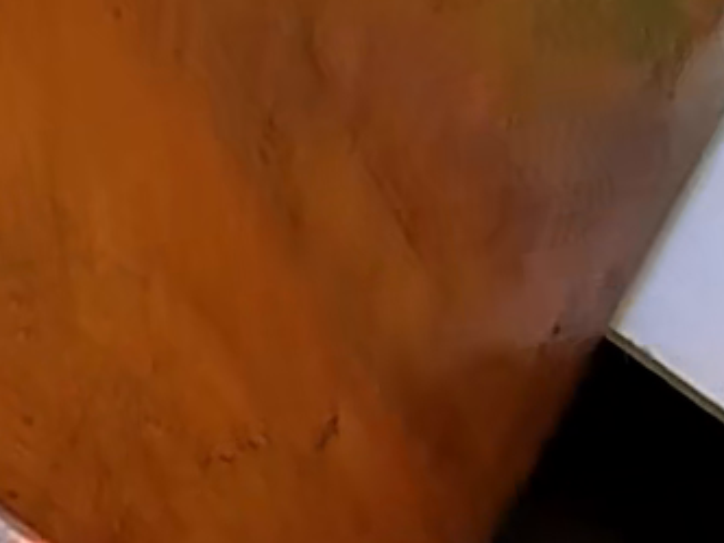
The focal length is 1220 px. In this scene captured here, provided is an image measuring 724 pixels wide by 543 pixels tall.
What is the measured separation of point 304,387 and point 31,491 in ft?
0.41

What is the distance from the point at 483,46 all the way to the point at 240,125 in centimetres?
14.1

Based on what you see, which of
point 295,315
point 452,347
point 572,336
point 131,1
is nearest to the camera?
point 131,1

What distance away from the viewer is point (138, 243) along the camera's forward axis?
13.90 inches

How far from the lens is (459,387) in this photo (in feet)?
1.77

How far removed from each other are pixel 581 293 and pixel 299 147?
0.26 meters

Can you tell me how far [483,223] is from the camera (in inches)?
20.43

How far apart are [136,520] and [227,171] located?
11.5 cm

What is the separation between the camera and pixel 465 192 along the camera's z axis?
0.50 m

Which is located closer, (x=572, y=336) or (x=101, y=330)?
(x=101, y=330)

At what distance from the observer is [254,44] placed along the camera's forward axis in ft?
1.23

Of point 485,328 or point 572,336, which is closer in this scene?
point 485,328

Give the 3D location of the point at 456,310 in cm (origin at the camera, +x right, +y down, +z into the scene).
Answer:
(3.9, 1.6, 51.7)

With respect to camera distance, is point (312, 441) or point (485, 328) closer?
point (312, 441)

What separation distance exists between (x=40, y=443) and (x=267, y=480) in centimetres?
11.8

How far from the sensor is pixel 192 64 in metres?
0.35

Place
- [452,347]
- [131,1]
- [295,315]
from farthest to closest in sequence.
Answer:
[452,347]
[295,315]
[131,1]

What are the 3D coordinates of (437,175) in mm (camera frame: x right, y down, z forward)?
(29, -38, 481)

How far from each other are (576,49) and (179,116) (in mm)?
247

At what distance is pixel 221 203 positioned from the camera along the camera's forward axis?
1.247 feet

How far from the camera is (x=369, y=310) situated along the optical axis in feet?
1.52

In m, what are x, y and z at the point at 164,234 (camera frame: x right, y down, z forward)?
(-0.059, -0.011, 0.362)

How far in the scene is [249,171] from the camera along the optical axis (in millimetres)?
388
